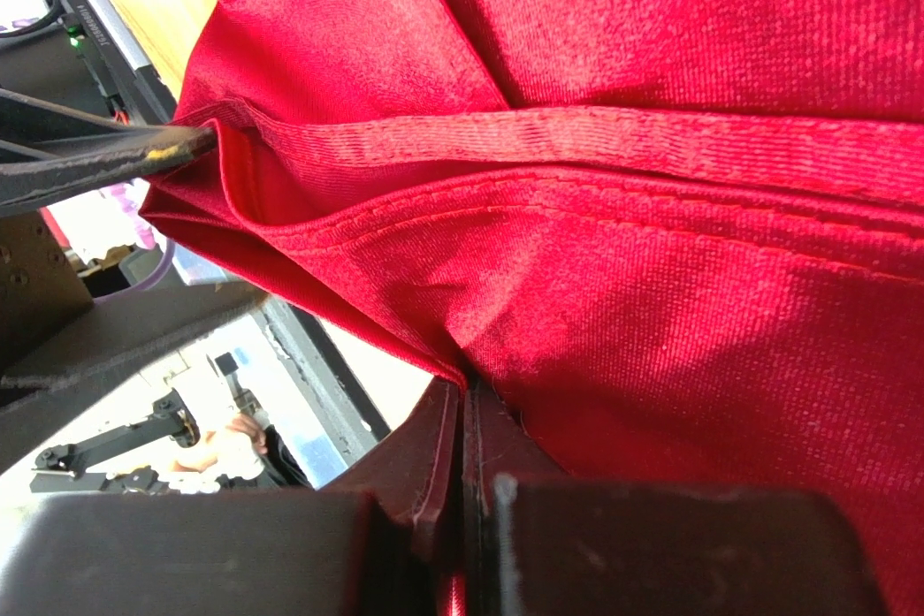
the napkin located at 727,331 left/right of gripper: right
